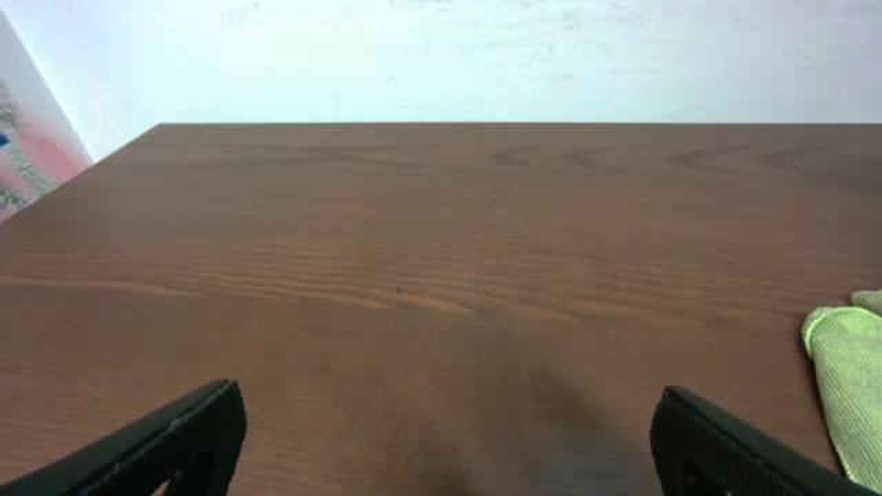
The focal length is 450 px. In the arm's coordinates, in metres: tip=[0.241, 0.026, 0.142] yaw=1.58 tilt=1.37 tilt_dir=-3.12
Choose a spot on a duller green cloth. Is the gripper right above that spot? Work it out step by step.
Duller green cloth: at (841, 329)
Going straight down, the gripper lands: below the picture
Gap right in the picture ≈ 0.238 m
Gap up in the picture ≈ 0.132 m
Picture right, in the arm's axes = (cos(yaw), sin(yaw)) = (cos(1.58), sin(1.58)) = (-0.009, 1.000)
Picture up, in the arm's axes = (-sin(yaw), cos(yaw)) = (-1.000, -0.009)
Move = gap right × picture right + gap up × picture up = 0.238 × (-0.009, 1.000) + 0.132 × (-1.000, -0.009) = (-0.134, 0.237) m
Goal = tip + move = (0.241, 0.026) + (-0.134, 0.237) = (0.107, 0.263) m
Distance to move = √((-0.134)² + 0.237²) = 0.272 m
Lined up (within 0.02 m)? 0.272 ≥ 0.02, so no
